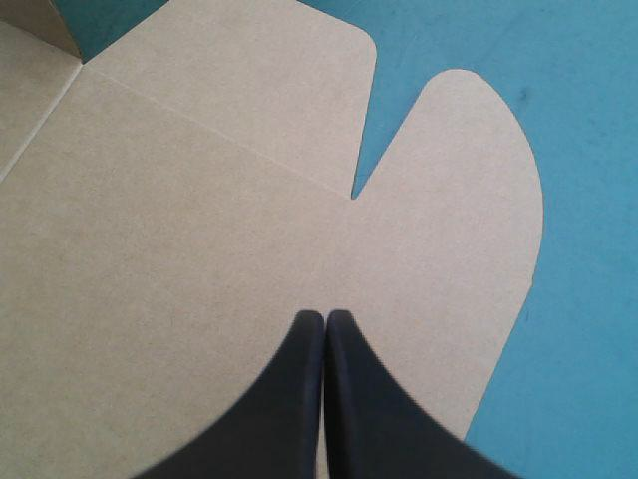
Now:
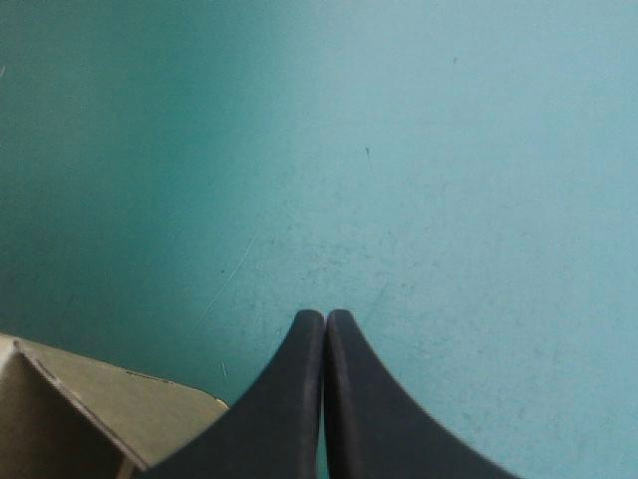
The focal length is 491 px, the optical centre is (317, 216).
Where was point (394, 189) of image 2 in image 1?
out of view
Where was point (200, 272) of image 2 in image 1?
out of view
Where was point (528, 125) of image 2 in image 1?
out of view
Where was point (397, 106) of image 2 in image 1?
out of view
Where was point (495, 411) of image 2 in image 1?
[624, 120]
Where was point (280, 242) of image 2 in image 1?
out of view
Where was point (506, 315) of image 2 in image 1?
out of view
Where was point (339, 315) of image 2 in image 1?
on the gripper
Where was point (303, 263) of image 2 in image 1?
out of view
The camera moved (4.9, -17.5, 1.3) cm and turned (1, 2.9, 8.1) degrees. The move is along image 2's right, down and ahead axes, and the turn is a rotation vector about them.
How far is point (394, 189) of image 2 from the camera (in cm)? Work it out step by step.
Match in image 1: out of view, so can't triangulate
Depth by eye ≈ 30.5 cm
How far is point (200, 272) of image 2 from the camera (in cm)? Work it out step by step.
Match in image 1: out of view, so can't triangulate
Depth by eye ≈ 29.4 cm
